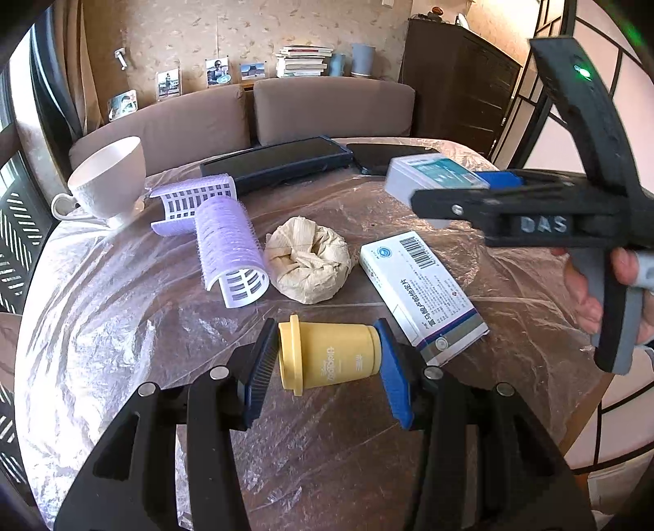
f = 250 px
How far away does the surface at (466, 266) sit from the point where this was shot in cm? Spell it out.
nineteen centimetres

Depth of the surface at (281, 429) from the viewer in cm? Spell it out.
eleven centimetres

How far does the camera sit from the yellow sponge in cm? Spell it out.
not visible

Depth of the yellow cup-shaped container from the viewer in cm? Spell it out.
nine centimetres

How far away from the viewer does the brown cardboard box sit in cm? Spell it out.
not in the image

